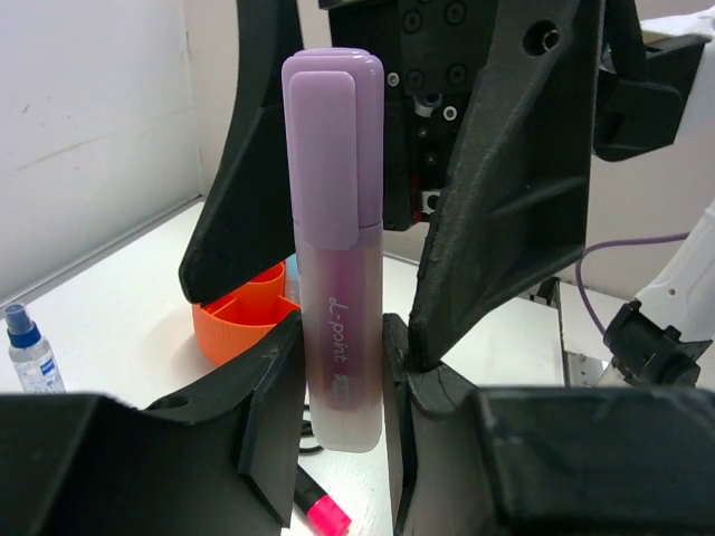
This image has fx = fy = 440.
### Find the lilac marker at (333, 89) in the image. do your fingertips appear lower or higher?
lower

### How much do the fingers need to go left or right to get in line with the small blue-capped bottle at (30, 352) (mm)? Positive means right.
-299

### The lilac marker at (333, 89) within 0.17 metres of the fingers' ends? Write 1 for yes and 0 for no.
1

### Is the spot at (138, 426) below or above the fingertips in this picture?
below

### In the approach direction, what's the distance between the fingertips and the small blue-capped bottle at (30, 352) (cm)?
11.4

